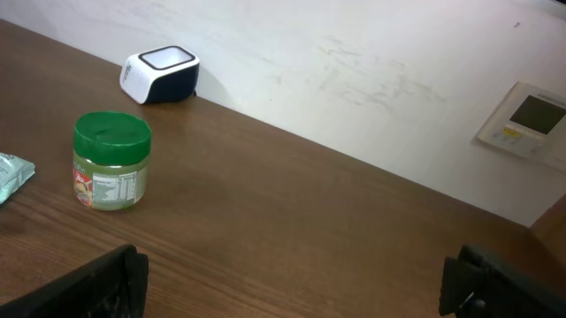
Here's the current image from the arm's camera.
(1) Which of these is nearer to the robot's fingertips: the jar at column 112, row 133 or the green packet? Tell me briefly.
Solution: The jar.
